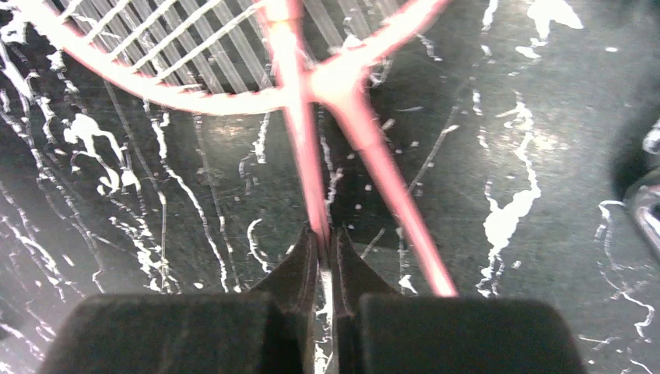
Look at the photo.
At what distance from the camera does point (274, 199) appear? Looks like 15.1 centimeters.
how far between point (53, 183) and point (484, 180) Around 22.3 centimeters.
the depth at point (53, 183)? Its depth is about 18.8 centimeters.
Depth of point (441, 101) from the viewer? About 11.1 centimeters.
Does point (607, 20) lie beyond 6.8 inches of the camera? no
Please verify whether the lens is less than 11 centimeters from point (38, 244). no
